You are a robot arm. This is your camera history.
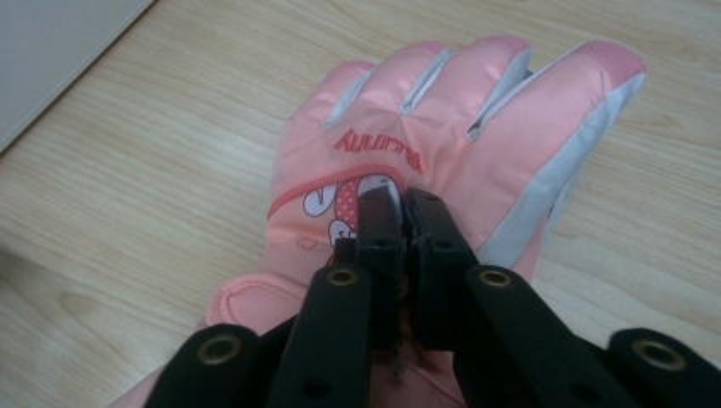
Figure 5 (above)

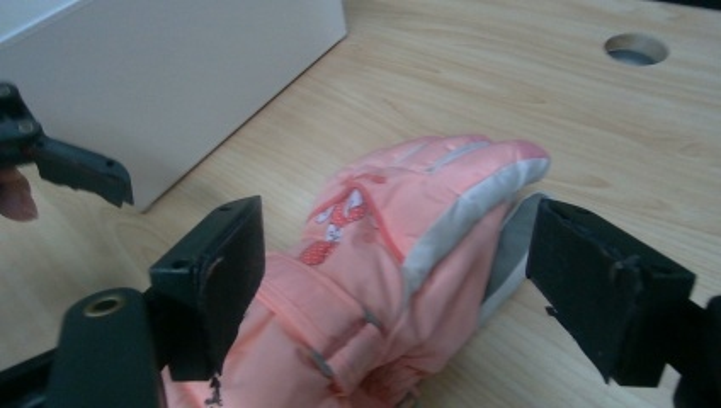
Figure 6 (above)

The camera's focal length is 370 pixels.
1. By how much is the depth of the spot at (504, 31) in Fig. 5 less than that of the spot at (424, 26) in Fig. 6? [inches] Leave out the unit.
6.4
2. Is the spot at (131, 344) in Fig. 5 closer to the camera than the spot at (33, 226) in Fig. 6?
Yes.
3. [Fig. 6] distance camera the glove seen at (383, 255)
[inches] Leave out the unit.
5.9
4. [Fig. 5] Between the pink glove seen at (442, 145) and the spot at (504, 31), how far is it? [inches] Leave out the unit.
6.2
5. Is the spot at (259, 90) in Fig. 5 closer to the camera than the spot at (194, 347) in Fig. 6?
No.
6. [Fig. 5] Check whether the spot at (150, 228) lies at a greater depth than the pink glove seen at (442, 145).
Yes.
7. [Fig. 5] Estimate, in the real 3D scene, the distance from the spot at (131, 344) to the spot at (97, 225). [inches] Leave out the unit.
2.4
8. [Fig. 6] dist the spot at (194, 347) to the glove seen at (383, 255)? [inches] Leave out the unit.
3.6
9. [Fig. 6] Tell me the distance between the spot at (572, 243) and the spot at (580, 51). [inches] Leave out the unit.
13.4
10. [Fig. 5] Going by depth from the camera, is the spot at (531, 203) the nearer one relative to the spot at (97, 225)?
Yes.
